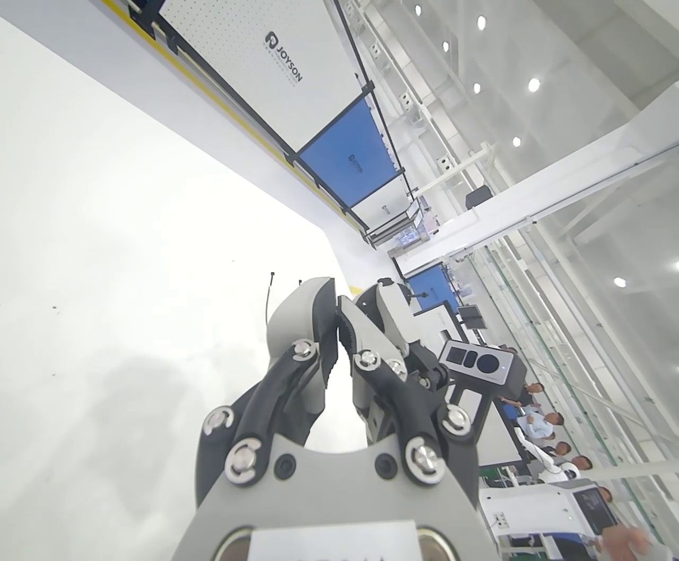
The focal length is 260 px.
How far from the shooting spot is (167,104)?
48.78 inches

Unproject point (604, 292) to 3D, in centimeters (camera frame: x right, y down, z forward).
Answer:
(435.0, -8.5, 376.0)

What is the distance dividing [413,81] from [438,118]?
96.6 centimetres

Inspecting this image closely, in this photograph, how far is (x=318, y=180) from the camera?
2.667m

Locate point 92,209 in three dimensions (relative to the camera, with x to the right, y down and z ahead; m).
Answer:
(-0.227, -0.081, 0.218)

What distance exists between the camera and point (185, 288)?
269mm

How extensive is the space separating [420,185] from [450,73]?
213.4cm

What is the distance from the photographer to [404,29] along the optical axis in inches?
190.22

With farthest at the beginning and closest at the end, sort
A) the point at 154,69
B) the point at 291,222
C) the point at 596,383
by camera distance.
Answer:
the point at 596,383, the point at 154,69, the point at 291,222

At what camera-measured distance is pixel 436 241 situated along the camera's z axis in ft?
13.253

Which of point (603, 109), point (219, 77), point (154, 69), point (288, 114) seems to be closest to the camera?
point (154, 69)

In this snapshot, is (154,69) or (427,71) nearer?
(154,69)

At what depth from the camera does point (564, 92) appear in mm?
2887

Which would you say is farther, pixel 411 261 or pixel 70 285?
pixel 411 261

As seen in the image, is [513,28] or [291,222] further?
[513,28]

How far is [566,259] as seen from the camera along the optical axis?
4117mm

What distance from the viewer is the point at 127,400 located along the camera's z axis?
185 mm

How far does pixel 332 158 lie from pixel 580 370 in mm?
5691

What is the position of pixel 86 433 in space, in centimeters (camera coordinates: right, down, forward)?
(-17.1, 9.3, 15.8)

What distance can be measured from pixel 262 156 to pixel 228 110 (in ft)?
1.167

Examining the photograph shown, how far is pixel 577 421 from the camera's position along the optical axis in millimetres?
4387

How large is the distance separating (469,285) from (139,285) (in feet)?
19.224

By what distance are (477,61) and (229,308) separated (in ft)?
19.391
